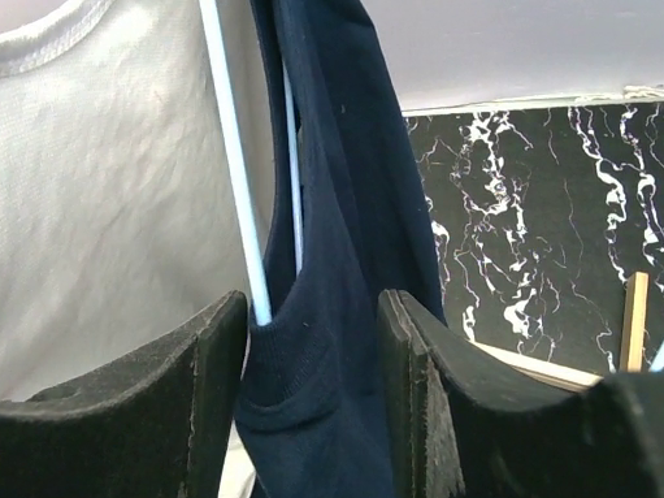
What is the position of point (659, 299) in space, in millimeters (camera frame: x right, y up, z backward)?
(359, -56, -551)

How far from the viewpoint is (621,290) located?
0.561 metres

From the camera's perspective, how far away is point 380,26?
601 millimetres

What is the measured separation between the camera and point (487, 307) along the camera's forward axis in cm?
57.3

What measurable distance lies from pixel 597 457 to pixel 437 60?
2.195 ft

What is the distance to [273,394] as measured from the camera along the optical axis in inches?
6.09

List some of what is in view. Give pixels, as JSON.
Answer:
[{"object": "blue hanger wire", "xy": [222, 120]}, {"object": "navy collar", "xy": [306, 367]}]

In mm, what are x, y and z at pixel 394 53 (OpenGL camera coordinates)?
(79, 246, -639)

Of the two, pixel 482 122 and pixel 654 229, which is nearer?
pixel 654 229

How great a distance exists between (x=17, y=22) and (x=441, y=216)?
1.844ft

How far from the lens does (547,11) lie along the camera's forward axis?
578 millimetres

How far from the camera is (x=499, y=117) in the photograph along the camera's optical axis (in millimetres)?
680

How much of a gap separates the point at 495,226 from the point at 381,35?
0.269 metres

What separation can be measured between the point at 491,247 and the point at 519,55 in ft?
0.822

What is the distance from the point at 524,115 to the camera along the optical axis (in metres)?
0.677

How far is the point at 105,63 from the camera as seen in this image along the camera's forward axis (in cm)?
22.2

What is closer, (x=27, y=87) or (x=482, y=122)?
(x=27, y=87)
